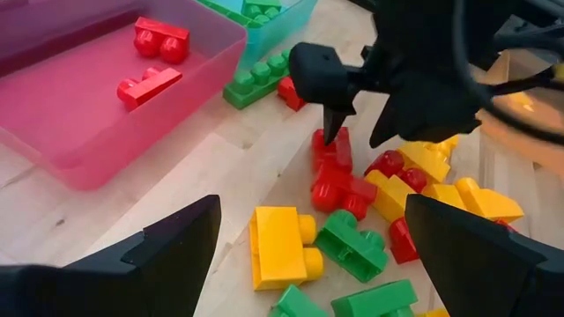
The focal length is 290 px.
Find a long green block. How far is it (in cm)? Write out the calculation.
Position in the image: (253, 84)
Edges: (252, 68), (267, 93)
Size in the image = √((267 - 252)² + (93 - 68)²) = 29 px
True size ≈ 3.9 cm
Depth = focal length · true size / size in the image = 290 · 3.9 / 29 = 39.0 cm
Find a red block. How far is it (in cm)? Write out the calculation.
Position in the image: (161, 39)
Edges: (157, 55), (165, 23)
Size in the image = √((165 - 157)² + (55 - 23)²) = 33 px
True size ≈ 4.2 cm
Depth = focal length · true size / size in the image = 290 · 4.2 / 33 = 36.9 cm
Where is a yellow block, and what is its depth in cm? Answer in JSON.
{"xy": [486, 202], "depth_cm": 33.1}
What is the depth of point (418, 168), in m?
0.34
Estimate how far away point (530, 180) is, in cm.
43.1
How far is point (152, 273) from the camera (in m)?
0.07
